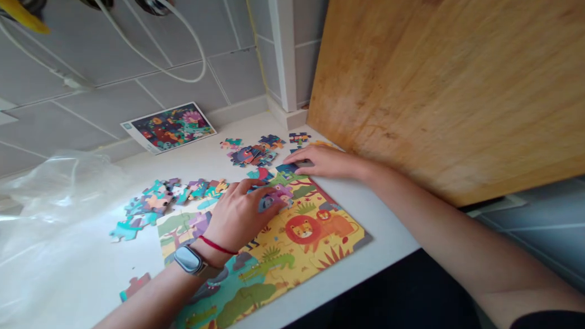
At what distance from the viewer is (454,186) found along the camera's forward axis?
0.266m

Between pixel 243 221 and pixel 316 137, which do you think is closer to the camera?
pixel 243 221

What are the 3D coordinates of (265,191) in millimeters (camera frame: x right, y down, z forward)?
(-47, 60, 301)

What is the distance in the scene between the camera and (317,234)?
0.994ft

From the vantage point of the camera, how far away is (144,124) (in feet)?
1.222

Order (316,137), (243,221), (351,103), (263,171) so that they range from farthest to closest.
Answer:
(316,137)
(263,171)
(351,103)
(243,221)

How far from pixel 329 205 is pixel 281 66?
13.84 inches

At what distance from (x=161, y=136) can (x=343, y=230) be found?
48.4cm

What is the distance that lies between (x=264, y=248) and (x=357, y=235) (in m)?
0.151

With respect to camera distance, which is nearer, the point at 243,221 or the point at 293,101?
the point at 243,221

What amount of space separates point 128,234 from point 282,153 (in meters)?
0.373

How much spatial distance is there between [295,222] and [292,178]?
110 millimetres

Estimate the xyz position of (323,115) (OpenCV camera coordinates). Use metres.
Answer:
(0.069, -0.148, 0.396)

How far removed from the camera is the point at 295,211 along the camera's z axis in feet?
1.069

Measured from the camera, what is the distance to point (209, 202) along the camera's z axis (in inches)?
13.45

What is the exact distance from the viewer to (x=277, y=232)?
30.6 centimetres

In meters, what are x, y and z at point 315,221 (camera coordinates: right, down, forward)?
(0.038, 0.130, 0.315)

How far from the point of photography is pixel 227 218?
246mm

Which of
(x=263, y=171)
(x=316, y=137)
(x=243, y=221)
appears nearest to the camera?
(x=243, y=221)

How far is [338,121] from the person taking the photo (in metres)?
0.364

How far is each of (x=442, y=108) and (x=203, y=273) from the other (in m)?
0.376

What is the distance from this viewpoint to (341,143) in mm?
399
